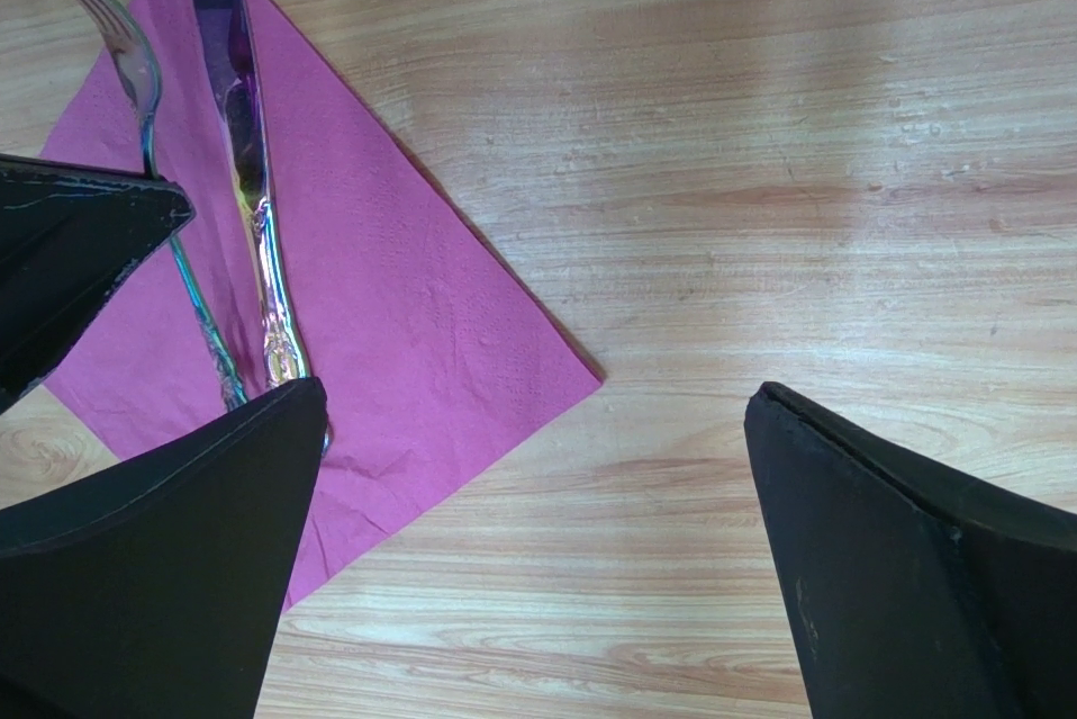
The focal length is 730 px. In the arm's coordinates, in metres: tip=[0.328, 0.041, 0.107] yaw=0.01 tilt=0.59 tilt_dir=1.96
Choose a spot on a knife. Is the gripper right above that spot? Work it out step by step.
Knife: pixel (241, 162)
Where the gripper would land: (604, 270)
Gap right in the picture ≈ -0.129 m
Gap up in the picture ≈ 0.032 m
Picture right, in the arm's axes = (cos(yaw), sin(yaw)) = (cos(0.01), sin(0.01)) = (1.000, 0.010)
Picture up, in the arm's axes = (-sin(yaw), cos(yaw)) = (-0.010, 1.000)
Move = gap right * picture right + gap up * picture up = -0.129 * (1.000, 0.010) + 0.032 * (-0.010, 1.000) = (-0.129, 0.031) m
Goal = tip + move = (0.328, 0.041) + (-0.129, 0.031) = (0.199, 0.072) m
Distance to move = sqrt((-0.129)^2 + 0.031^2) = 0.133 m
Lined up (within 0.02 m)? 0.133 >= 0.02, so no
